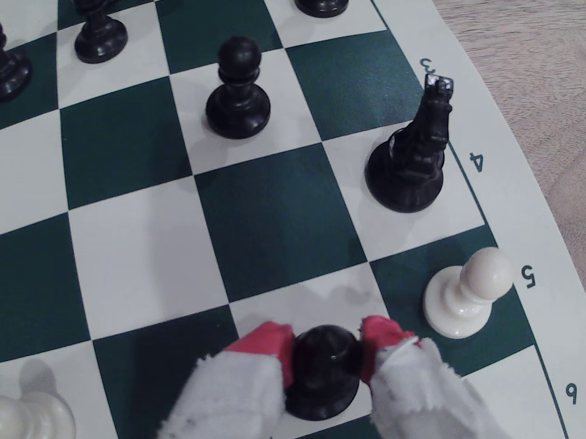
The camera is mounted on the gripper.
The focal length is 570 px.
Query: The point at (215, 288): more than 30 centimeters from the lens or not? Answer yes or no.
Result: no
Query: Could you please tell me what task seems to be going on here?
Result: A chess piece seems to be being picked up or placed on a chessboard.
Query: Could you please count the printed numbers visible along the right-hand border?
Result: There are four printed numbers visible.
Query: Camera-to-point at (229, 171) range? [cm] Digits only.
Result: 15.4
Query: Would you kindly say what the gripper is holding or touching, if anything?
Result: There is a black game piece with a rounded top between the gripper's fingers.
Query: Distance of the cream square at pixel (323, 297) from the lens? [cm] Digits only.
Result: 14.1
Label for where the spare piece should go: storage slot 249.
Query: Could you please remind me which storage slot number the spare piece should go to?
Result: The spare piece should go to storage slot 249.
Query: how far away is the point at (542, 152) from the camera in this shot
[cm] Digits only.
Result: 16.4
